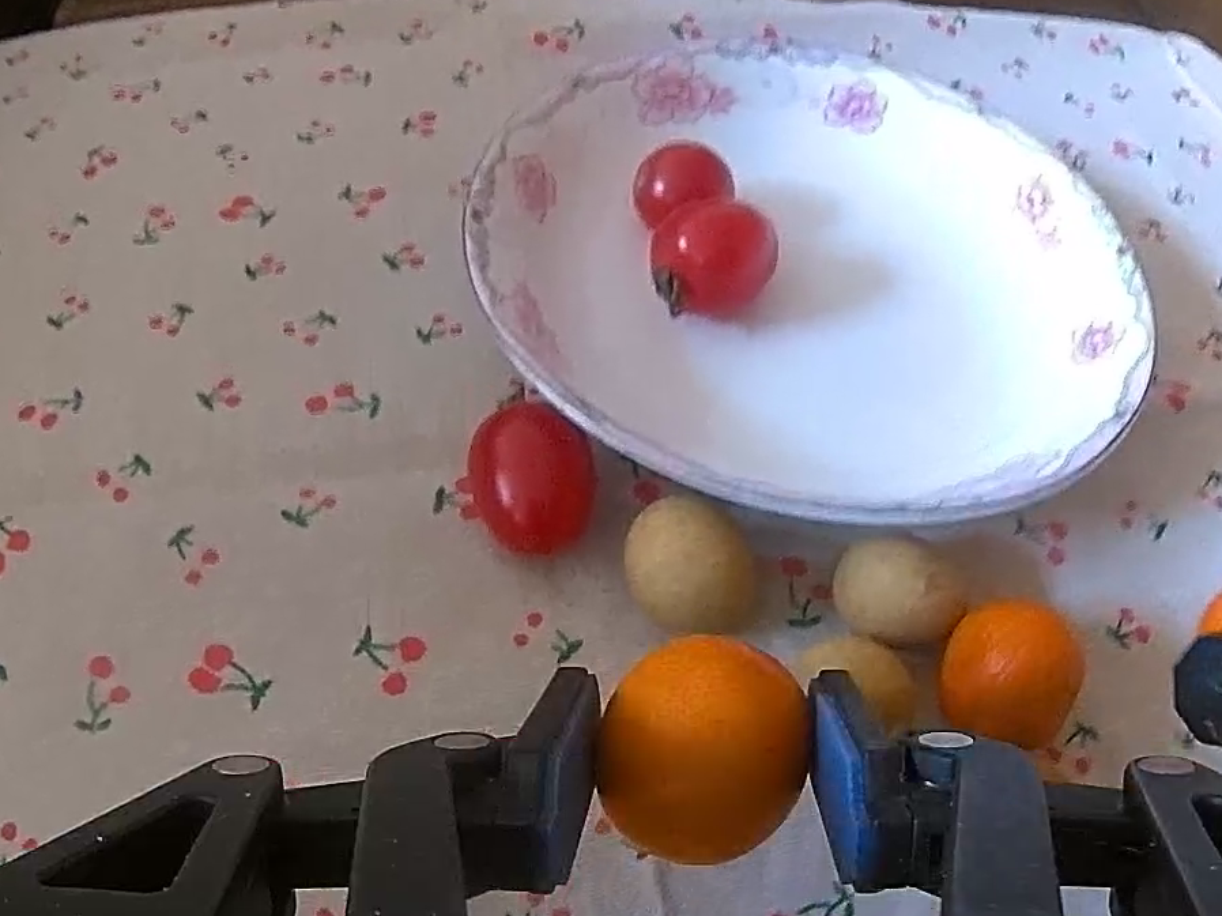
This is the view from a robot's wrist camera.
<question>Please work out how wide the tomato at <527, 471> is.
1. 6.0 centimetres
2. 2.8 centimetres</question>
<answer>2. 2.8 centimetres</answer>
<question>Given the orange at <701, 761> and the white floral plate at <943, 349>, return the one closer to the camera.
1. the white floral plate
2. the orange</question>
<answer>2. the orange</answer>
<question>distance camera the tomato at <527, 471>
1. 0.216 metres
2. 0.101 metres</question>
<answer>1. 0.216 metres</answer>
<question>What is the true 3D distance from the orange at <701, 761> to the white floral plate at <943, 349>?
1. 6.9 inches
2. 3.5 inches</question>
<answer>1. 6.9 inches</answer>
